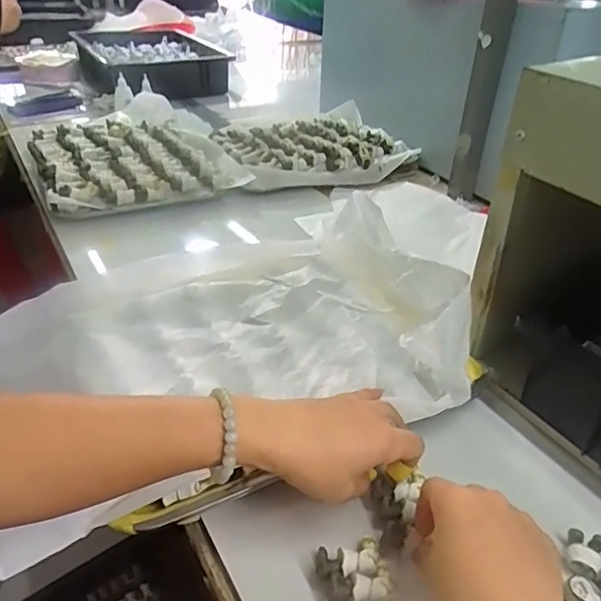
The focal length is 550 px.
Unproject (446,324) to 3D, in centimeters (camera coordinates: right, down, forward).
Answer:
(12.1, 2.0, 45.8)

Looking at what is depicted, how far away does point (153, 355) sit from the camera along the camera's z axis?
1.664 ft

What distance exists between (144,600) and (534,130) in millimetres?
984

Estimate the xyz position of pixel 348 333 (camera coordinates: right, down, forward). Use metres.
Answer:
(0.047, 0.032, 0.535)

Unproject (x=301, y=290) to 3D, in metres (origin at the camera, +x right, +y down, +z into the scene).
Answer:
(0.001, -0.011, 0.591)

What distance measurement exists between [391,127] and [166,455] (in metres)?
1.04

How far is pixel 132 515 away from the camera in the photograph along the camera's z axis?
0.38m

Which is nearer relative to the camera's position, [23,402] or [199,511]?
[23,402]

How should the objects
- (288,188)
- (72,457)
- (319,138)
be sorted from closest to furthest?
1. (72,457)
2. (288,188)
3. (319,138)

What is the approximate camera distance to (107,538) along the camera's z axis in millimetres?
1008

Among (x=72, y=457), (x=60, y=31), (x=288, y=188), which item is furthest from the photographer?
(x=60, y=31)

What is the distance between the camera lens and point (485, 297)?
1.647 ft

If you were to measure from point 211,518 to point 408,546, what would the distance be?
138 mm

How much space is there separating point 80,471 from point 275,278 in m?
0.34

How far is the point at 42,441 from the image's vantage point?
0.981 feet

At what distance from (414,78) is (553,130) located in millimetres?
785

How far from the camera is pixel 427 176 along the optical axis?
1.01 metres

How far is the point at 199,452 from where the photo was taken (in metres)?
0.32

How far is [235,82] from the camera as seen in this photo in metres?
1.57

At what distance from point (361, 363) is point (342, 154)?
54.4 centimetres

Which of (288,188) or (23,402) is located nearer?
(23,402)

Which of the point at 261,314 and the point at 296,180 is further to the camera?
the point at 296,180

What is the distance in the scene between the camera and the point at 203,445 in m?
0.32
